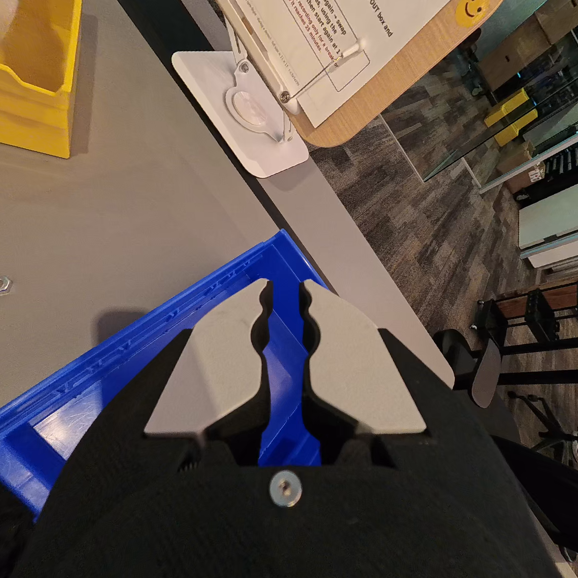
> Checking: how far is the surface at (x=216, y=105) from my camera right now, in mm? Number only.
445
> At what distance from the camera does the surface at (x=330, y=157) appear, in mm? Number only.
1830
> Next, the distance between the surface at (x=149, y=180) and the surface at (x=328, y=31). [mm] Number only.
261
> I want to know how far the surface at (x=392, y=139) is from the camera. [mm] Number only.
2424
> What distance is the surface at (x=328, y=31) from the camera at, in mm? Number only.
297
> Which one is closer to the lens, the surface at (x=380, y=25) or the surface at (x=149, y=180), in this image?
surface at (x=380, y=25)
